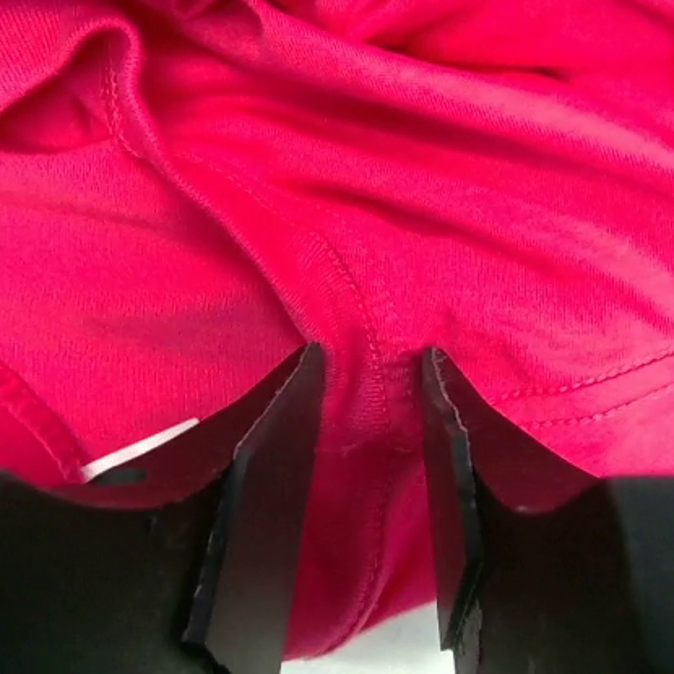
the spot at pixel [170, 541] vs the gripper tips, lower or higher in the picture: Lower.
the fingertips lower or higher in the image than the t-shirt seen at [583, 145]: Lower.
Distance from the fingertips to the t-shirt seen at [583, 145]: 0.07 meters.
